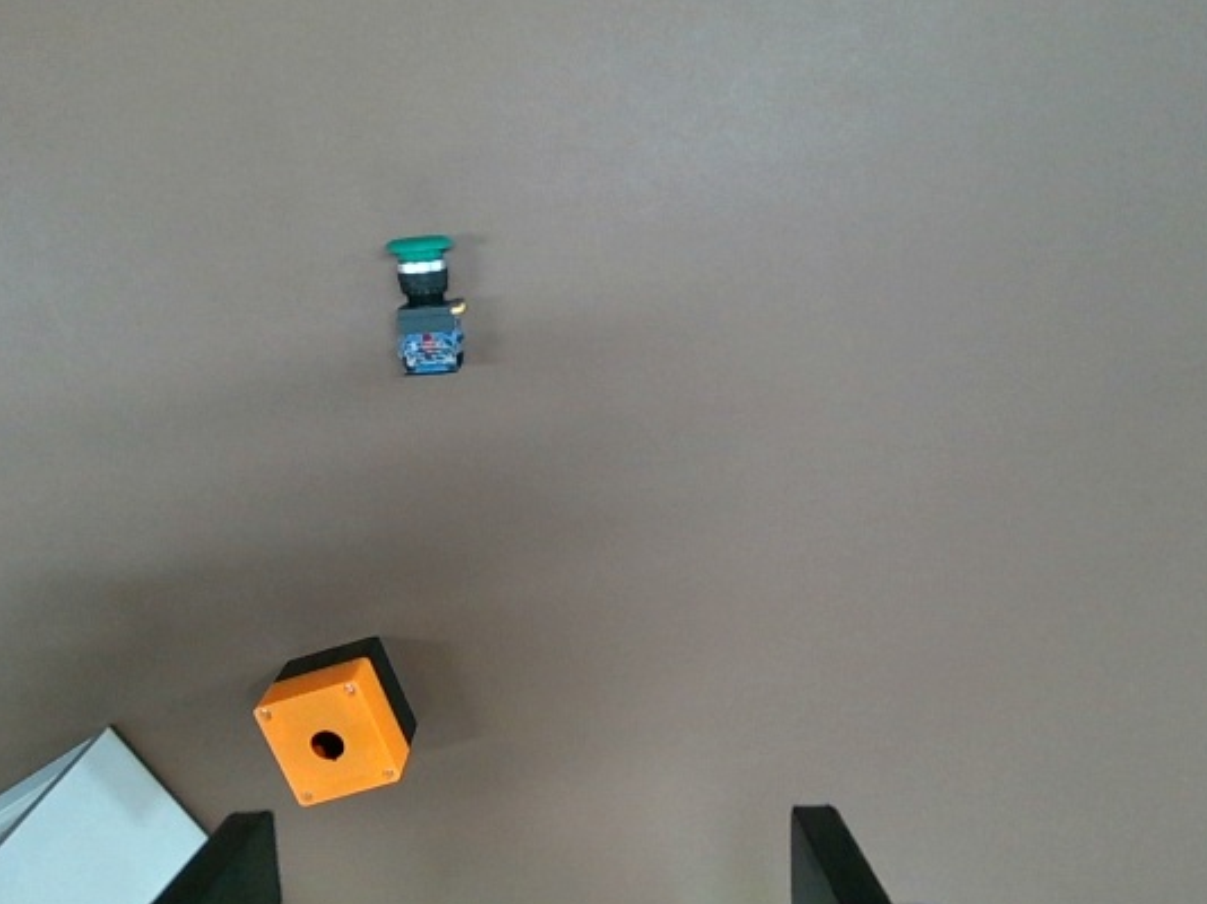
To pick up the orange box, how wide is it across in centimetres? Reply in plain English. About 9.0 centimeters, judging by the image.
